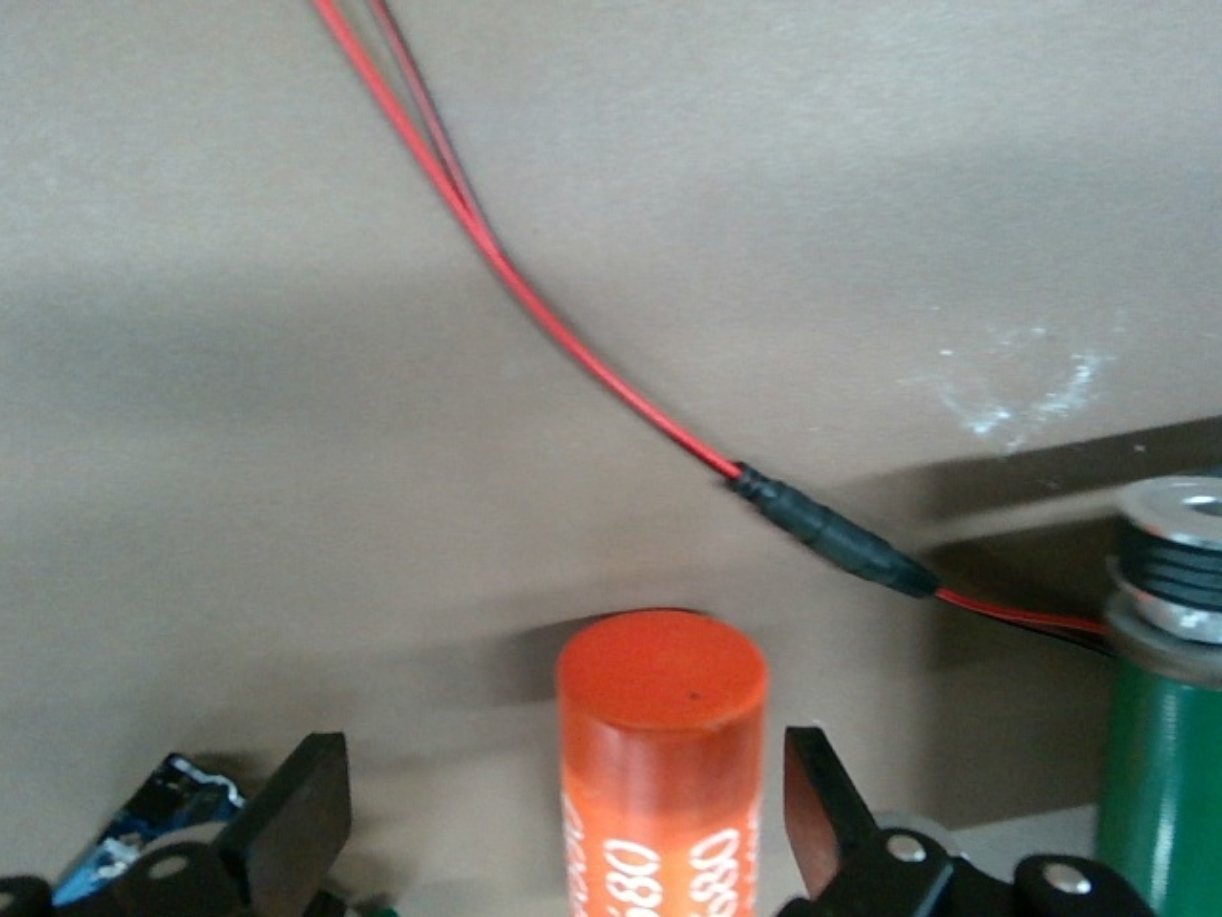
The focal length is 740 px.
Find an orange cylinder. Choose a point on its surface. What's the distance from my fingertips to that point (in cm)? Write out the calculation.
Where the fingertips would meet: at (570, 746), depth ≈ 16.4 cm
Orange cylinder: at (663, 686), depth ≈ 15.6 cm
Forward = object depth − fingertip depth = 15.6 − 16.4 = -0.8 cm
Right of the fingertips ≈ 2.0 cm
Down from the fingertips ≈ -1.6 cm
Distance = √(forward² + right² + down²) = √((-0.8)² + 2.0² + (-1.6)²) = 2.7 cm
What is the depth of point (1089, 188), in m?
0.160
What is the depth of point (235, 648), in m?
0.176
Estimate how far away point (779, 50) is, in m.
0.146
